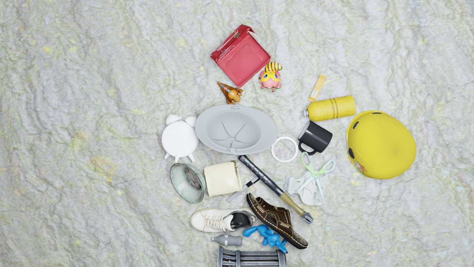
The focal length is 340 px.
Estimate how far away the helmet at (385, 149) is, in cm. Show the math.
Endpoints: (347, 145), (416, 145)
Actual size ~ 22.5 cm
Size in the image = 416 - 347 = 69 px
Depth = focal length * actual size / size in the image = 340 * 22.5 / 69 = 110.9 cm
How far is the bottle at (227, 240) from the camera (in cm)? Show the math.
Endpoints: (211, 239), (242, 241)
Actual size ~ 11.0 cm
Size in the image = sqrt((242 - 211)**2 + (241 - 239)**2) = 31 px
Depth = focal length * actual size / size in the image = 340 * 11.0 / 31 = 120.6 cm
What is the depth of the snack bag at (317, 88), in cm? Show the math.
Endpoints: (323, 75), (310, 101)
Actual size ~ 10.2 cm
Size in the image = sqrt((323 - 310)**2 + (101 - 75)**2) = 29 px
Depth = focal length * actual size / size in the image = 340 * 10.2 / 29 = 119.6 cm
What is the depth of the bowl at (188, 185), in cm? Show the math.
Endpoints: (174, 164), (202, 199)
Actual size ~ 15.8 cm
Size in the image = sqrt((202 - 174)**2 + (199 - 164)**2) = 45 px
Depth = focal length * actual size / size in the image = 340 * 15.8 / 45 = 119.4 cm
